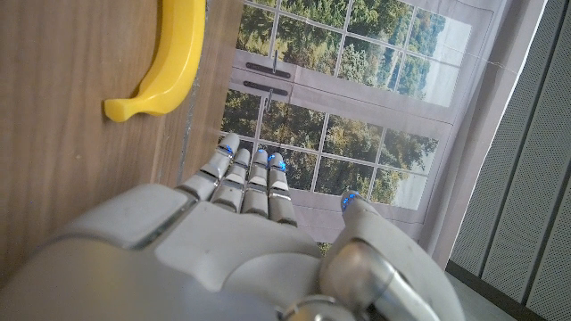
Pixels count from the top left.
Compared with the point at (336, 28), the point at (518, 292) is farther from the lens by 16.9 inches.
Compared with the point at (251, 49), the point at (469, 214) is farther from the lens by 28.0 inches.
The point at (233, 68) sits 21.3 inches from the camera.
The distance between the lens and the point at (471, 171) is 26.4 inches.
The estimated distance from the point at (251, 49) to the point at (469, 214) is 60.5 inches.
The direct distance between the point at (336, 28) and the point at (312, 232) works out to 22.4 inches.
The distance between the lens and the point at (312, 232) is 25.5 inches.
